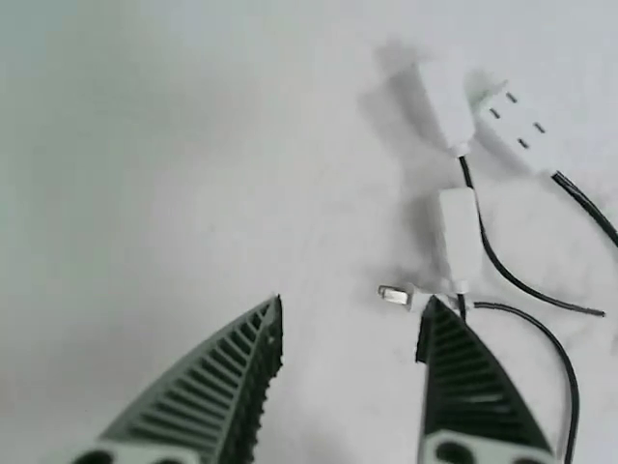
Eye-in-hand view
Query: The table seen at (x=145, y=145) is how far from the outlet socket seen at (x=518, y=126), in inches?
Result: 8 inches.
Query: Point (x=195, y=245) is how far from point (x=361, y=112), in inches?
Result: 5 inches.
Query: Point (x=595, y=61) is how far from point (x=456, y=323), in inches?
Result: 8 inches.
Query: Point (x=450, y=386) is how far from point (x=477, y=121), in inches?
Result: 7 inches.
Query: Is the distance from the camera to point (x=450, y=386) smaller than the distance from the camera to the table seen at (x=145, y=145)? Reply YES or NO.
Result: YES.
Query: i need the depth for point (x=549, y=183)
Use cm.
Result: 24 centimetres.
